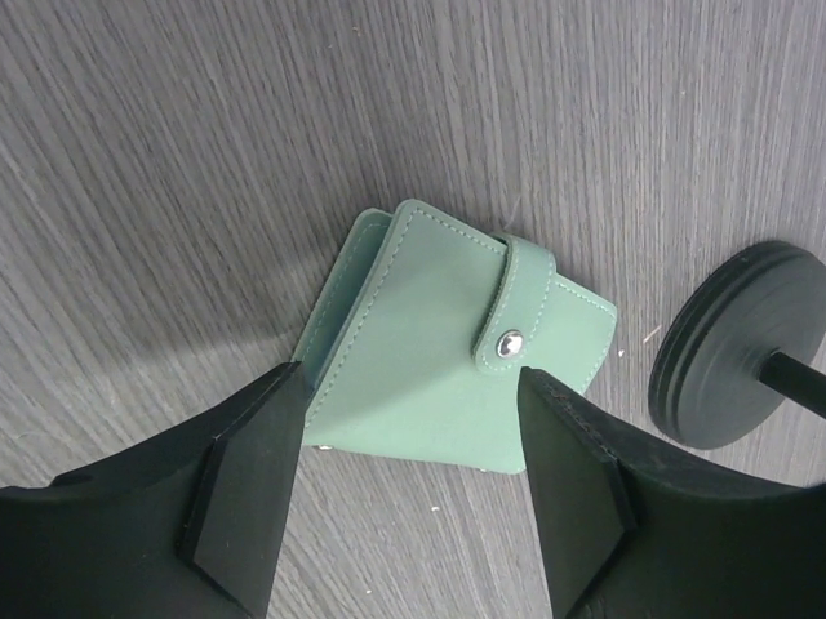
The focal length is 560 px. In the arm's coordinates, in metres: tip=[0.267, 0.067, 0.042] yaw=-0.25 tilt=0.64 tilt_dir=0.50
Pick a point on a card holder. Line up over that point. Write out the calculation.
Card holder: pixel (448, 308)
Spot straight below the gripper: (380, 351)
Error right in the image ≈ 0.023 m
Error up in the image ≈ 0.009 m
Image right, in the arm's axes = (cos(yaw), sin(yaw)) = (cos(-0.25), sin(-0.25)) = (0.969, -0.247)
Image up, in the arm's axes = (-sin(yaw), cos(yaw)) = (0.247, 0.969)
Move = error right · image right + error up · image up = 0.023 · (0.969, -0.247) + 0.009 · (0.247, 0.969) = (0.025, 0.003) m
Goal = tip + move = (0.267, 0.067) + (0.025, 0.003) = (0.292, 0.070) m
Distance to move = √(0.025² + 0.003²) = 0.025 m
Already lined up (within 0.02 m)? 0.025 ≥ 0.02, so no
